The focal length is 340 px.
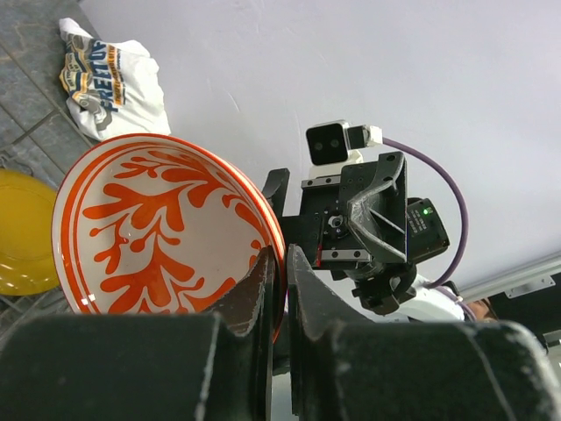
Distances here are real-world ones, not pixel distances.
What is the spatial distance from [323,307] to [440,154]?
2.447 feet

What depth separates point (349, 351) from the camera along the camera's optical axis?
32 millimetres

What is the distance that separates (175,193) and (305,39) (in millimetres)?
636

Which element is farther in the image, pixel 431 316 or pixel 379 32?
pixel 379 32

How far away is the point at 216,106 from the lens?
2.519ft

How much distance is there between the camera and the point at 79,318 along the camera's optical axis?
3.5 centimetres

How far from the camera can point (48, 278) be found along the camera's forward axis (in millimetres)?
369

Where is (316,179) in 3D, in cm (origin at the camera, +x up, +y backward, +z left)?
(3.3, -35.3, -3.2)

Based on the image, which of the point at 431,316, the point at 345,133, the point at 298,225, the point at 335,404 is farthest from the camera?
the point at 431,316

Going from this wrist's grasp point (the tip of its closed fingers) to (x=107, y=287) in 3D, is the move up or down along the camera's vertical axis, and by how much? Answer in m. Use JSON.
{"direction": "down", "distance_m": 0.019}

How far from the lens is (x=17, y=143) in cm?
43.6

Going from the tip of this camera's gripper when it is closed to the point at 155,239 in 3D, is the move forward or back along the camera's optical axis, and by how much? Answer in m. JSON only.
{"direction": "forward", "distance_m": 0.026}

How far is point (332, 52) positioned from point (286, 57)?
0.096 meters

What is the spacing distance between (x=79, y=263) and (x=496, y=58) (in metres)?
0.785

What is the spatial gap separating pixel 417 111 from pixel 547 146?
0.277 metres

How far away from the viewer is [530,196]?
0.742m

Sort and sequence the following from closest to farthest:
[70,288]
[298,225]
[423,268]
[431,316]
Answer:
[70,288] < [298,225] < [431,316] < [423,268]

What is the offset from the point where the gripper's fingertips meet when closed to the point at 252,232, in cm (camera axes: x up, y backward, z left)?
(0.8, -1.6, 1.4)

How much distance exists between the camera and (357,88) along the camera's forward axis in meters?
0.716

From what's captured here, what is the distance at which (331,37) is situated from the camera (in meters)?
0.690

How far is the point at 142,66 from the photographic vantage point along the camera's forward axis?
564 millimetres

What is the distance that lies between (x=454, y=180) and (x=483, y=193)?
7.2cm

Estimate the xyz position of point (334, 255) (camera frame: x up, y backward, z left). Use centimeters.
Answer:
(-3.9, -30.4, -4.3)

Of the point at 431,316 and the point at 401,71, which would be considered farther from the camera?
the point at 401,71

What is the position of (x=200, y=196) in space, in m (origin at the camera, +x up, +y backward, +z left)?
(0.007, -0.169, 0.042)

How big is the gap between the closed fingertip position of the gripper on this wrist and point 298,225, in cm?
17.5

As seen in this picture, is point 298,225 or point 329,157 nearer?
point 298,225
